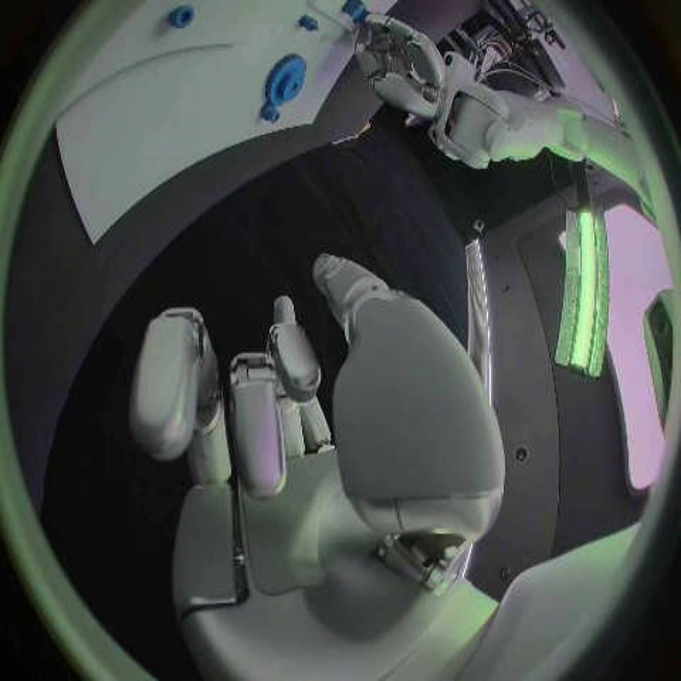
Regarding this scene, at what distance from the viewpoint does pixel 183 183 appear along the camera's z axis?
14.9cm

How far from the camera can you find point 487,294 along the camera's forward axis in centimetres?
190.9

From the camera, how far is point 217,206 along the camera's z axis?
0.817 feet

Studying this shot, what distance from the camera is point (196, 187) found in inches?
6.89

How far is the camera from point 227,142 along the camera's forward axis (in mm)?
164

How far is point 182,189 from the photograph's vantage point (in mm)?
153

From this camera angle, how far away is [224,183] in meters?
0.226

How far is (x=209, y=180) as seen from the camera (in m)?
0.188

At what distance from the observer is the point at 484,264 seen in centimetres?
206.9
